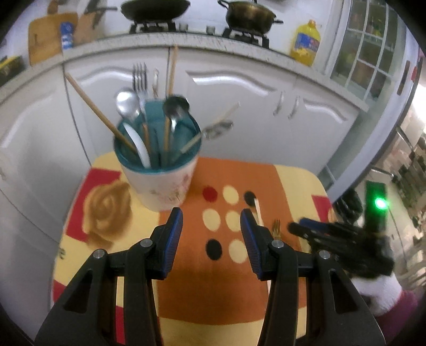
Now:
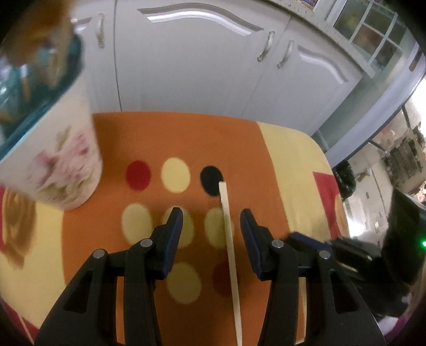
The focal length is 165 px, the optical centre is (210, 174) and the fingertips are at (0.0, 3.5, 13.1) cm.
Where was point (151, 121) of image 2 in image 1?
[211, 163]
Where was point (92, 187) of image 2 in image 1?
[182, 198]
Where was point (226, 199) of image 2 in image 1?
[259, 210]
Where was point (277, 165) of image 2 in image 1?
[287, 192]
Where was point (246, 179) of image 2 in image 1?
[269, 199]
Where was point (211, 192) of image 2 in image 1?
[250, 204]
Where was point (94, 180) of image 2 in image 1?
[184, 195]
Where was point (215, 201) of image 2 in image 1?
[253, 210]
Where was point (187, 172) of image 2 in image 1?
[236, 193]
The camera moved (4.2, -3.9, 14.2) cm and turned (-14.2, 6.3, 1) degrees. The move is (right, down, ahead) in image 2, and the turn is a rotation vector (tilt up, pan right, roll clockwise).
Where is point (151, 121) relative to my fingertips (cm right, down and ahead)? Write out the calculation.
In image 1: (211, 163)
Lens distortion: too large to triangulate
Estimated depth ≈ 20.1 cm
Right of the camera ≈ -7.9 cm
Down from the camera ≈ -7.1 cm
Offset = (right, down, depth) − fingertips = (-7.9, -7.1, 20.1) − (0.0, 3.5, 13.1) = (-7.9, -10.6, 7.0) cm
Between the fingers? no
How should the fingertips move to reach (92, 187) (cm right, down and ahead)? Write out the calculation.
In image 1: (182, 198)
Lens distortion: too large to triangulate
Estimated depth ≈ 13.5 cm
Right of the camera ≈ -11.9 cm
Down from the camera ≈ 1.3 cm
Offset = (right, down, depth) − fingertips = (-11.9, 1.3, 13.5) − (0.0, 3.5, 13.1) = (-11.9, -2.2, 0.4) cm
Between the fingers? no
